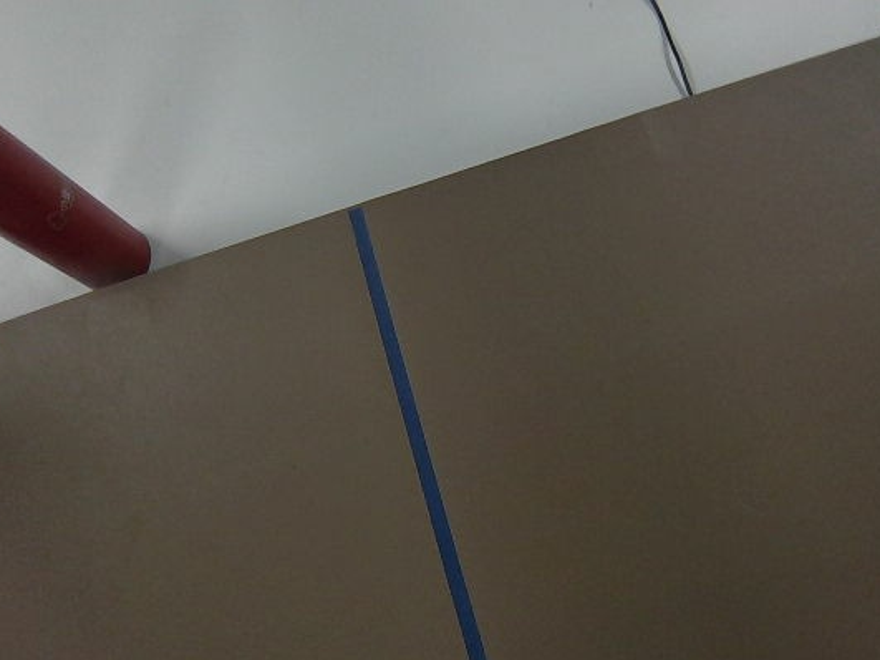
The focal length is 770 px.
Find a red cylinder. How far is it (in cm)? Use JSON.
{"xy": [27, 201], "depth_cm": 52.4}
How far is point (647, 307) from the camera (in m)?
0.50
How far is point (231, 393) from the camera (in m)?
0.51
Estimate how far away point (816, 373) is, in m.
0.48
